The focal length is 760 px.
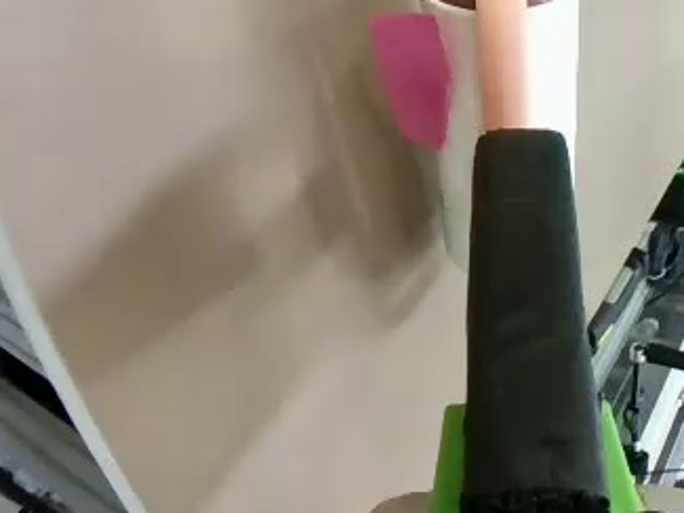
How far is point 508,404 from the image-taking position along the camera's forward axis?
0.10 m

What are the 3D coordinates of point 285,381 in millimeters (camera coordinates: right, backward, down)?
(-18, -232, 38)

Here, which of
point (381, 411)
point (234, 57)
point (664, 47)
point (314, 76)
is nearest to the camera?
point (234, 57)

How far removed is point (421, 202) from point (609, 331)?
783 mm

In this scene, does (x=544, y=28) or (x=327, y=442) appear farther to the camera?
(x=327, y=442)

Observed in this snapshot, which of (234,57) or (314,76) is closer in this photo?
(234,57)

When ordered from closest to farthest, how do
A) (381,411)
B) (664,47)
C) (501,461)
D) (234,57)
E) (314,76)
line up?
(501,461), (234,57), (314,76), (381,411), (664,47)

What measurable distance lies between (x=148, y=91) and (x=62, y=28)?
0.03 metres

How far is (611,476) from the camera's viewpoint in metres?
0.11

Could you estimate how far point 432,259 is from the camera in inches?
11.35

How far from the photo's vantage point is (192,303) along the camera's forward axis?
0.19m

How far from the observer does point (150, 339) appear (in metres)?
0.18

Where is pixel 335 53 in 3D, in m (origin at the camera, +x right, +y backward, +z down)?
(-0.003, -0.214, -0.058)

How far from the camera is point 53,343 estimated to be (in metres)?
0.16

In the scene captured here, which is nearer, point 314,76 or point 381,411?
point 314,76

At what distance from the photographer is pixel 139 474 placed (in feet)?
0.62

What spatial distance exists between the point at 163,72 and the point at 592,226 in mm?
336

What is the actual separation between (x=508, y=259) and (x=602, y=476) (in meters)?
0.04

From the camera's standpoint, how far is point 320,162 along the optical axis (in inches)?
8.71

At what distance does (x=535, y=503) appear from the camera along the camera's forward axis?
0.311ft

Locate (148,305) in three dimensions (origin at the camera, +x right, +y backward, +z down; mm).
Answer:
(-47, -182, 12)

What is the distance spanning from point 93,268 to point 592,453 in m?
0.11

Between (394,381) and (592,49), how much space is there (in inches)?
8.44
